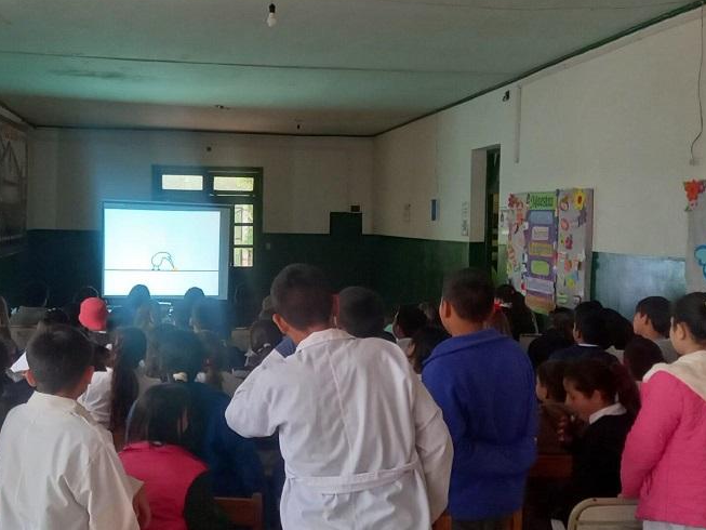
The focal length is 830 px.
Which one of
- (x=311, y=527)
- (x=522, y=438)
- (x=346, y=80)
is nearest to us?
(x=311, y=527)

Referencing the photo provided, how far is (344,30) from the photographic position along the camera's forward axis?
16.4 ft

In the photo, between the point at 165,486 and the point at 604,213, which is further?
the point at 604,213

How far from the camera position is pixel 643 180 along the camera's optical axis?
4.90 meters

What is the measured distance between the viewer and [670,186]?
4.65 meters

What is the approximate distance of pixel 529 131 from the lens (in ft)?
21.0

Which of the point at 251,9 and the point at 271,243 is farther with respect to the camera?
the point at 271,243

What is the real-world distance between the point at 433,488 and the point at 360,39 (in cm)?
389

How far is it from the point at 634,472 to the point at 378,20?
320cm

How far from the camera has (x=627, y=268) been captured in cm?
505

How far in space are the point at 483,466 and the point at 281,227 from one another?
8891 mm

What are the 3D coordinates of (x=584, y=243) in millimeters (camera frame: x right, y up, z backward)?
(1497, 137, -5495)

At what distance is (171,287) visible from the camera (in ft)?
26.1

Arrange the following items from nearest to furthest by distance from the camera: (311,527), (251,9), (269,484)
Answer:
(311,527) → (269,484) → (251,9)

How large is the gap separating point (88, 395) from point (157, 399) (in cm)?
109

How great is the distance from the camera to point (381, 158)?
35.1 feet

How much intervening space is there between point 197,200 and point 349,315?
8.12 metres

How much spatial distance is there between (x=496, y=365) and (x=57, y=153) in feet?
30.4

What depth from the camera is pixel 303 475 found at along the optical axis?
5.90 feet

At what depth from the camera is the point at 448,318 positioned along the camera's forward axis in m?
2.20

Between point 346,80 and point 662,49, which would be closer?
point 662,49

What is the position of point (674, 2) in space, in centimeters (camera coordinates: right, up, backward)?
(163, 134, -434)

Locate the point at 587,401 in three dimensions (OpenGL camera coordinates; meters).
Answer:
(0.74, -0.43, -2.69)
